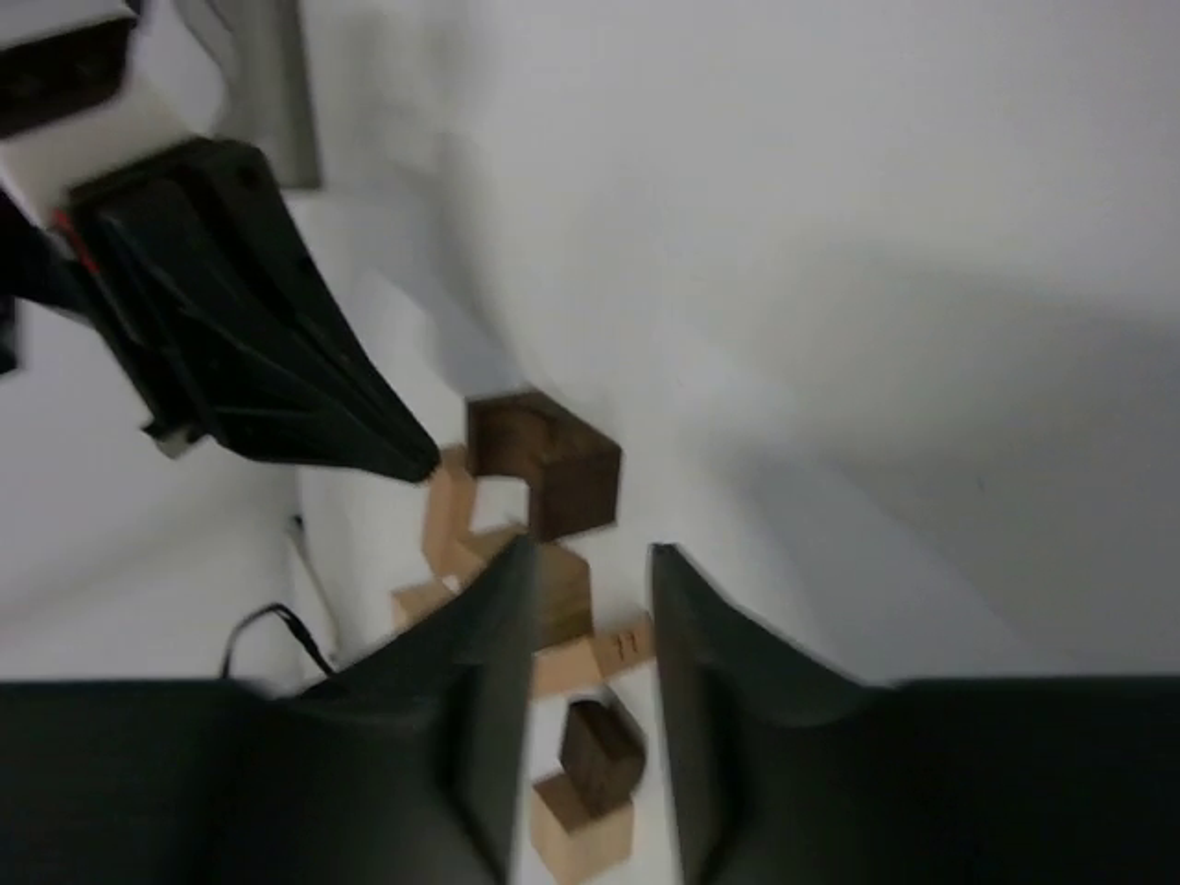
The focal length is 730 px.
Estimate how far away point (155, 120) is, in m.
0.226
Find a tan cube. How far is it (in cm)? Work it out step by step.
Location: (579, 847)
Edge pixels: (531, 828), (633, 828)
Size in the image = 633 - 531 = 102 px
Actual size ≈ 3.9 cm
Depth = focal length × actual size / size in the image = 730 × 3.9 / 102 = 27.9 cm
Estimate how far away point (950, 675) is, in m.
0.144
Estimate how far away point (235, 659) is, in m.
0.943
